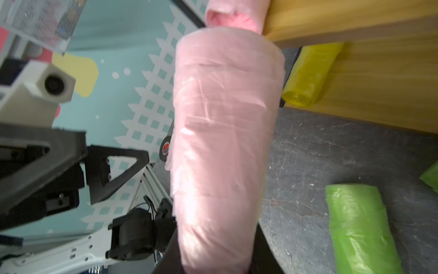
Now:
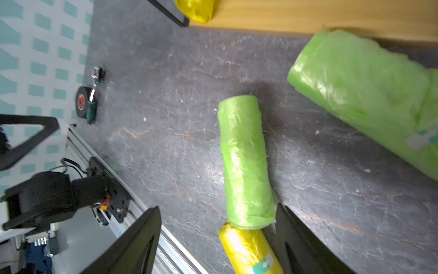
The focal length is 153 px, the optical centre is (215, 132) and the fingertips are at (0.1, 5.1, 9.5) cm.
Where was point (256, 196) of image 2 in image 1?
out of view
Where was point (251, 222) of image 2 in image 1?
out of view
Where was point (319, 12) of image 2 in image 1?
out of view
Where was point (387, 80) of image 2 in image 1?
out of view
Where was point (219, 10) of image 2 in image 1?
[321, 100]
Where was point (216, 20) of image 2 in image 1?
[315, 106]
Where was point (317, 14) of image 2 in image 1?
out of view
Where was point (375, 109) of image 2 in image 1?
out of view
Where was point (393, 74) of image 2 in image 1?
out of view
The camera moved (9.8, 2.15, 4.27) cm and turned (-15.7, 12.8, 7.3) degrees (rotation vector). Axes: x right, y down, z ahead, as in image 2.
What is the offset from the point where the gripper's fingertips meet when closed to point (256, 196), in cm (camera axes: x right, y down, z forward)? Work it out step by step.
Same point in image 1: out of view, so can't triangulate
Estimated depth ≈ 16.0 cm
Right of the camera ≈ 4.3 cm
Down from the camera ≈ 6.2 cm
Offset = (right, down, depth) − fingertips = (4.3, 6.2, 16.0) − (0.1, 5.1, 9.5) = (4.2, 1.1, 6.5) cm
Between the fingers? no
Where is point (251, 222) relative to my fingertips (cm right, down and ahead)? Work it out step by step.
Same point in image 1: out of view, so can't triangulate
Estimated depth ≈ 15.8 cm
Right of the camera ≈ 3.7 cm
Down from the camera ≈ 8.7 cm
Offset = (right, down, depth) − fingertips = (3.7, 8.7, 15.8) − (0.1, 5.1, 9.5) = (3.6, 3.6, 6.3) cm
Between the fingers? no
